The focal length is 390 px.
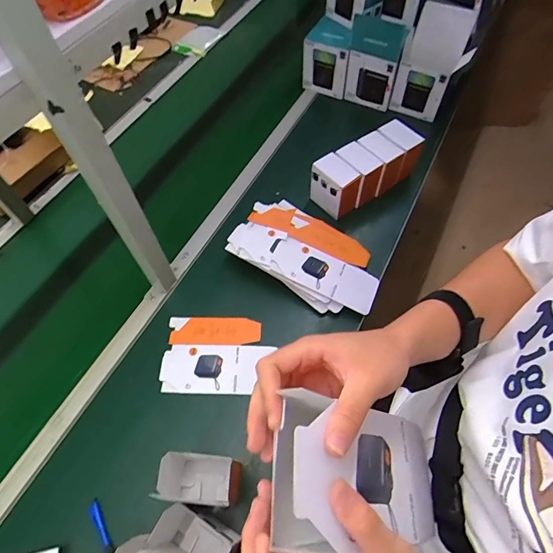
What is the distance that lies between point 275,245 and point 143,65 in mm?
869

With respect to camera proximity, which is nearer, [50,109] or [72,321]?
[50,109]

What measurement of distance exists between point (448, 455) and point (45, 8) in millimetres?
672

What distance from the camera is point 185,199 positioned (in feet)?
6.932

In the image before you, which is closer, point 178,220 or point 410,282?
point 410,282

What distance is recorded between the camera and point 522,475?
0.291 meters

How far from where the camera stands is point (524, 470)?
0.960ft

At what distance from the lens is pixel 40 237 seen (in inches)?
38.27

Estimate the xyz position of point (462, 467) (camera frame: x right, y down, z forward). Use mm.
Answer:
(177, 181, 366)

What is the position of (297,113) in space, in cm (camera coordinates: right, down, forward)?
(6.8, -53.3, 126.3)

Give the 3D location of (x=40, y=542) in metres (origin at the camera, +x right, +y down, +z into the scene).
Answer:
(-0.363, 0.408, 0.594)

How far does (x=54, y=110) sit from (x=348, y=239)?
0.583 m

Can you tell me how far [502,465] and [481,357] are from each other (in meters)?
0.123

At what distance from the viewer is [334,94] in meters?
1.127

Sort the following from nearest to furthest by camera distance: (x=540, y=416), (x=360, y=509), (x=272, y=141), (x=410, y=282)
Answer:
(x=360, y=509)
(x=540, y=416)
(x=272, y=141)
(x=410, y=282)

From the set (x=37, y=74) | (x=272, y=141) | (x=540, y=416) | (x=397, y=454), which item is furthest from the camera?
(x=272, y=141)

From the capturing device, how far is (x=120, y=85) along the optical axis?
1229 millimetres

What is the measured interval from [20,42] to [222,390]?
588 millimetres

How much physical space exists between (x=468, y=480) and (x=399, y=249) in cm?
145.4

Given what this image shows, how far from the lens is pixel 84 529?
616 mm

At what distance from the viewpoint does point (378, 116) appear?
1.127 meters

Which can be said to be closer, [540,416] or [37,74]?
[540,416]

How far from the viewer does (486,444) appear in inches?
12.84
